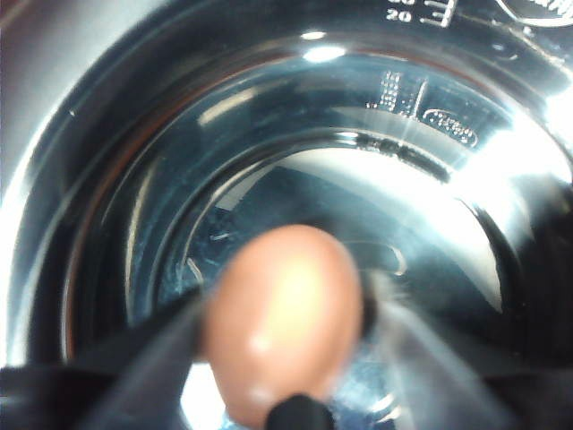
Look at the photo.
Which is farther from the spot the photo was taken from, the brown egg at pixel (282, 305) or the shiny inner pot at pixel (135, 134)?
the shiny inner pot
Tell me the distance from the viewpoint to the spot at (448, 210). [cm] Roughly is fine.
about 16 cm
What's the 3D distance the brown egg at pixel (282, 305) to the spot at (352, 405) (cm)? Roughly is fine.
about 9 cm
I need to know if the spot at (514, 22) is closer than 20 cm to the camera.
yep
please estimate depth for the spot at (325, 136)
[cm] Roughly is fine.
about 17 cm
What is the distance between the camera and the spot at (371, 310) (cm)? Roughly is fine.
about 15 cm
